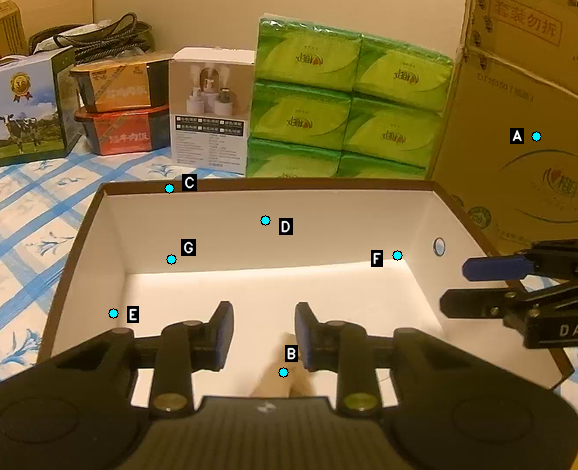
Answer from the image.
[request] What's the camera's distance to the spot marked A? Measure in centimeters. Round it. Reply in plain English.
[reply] Maybe 32 cm.
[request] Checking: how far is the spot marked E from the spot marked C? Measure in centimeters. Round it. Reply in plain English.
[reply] Straight line: 13 cm.
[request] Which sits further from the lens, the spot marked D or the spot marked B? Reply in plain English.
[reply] The spot marked D sits farther back.
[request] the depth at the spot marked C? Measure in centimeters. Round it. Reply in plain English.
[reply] 27 cm from the camera.
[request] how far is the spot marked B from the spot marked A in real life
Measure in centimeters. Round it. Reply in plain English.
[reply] I get 41 cm.
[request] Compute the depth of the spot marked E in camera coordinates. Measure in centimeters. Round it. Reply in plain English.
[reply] Its depth is about 26 cm.
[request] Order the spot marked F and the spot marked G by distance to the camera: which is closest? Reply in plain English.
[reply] The nearer one is the spot marked G.
